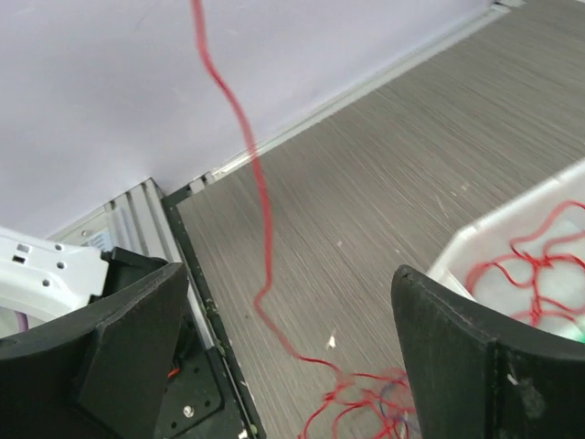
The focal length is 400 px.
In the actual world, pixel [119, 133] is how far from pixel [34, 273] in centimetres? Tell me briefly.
Around 34.3 cm, point to point.
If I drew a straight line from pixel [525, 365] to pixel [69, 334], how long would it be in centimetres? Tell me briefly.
Roughly 8.4 cm in a straight line.
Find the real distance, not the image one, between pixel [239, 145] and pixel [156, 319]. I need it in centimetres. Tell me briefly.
That's roughly 61.4 cm.
